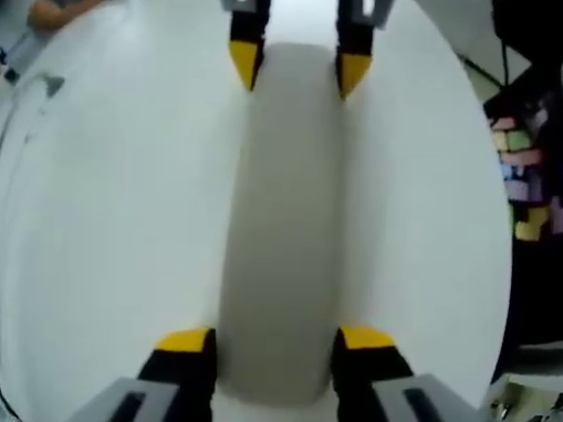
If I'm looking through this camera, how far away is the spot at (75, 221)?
~0.131 m.
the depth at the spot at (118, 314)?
~0.113 m.
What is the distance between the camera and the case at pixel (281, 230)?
~0.105 m.
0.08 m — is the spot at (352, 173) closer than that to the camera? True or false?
False.
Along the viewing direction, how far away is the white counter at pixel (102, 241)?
~0.127 m.
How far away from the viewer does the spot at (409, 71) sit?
~0.189 m.
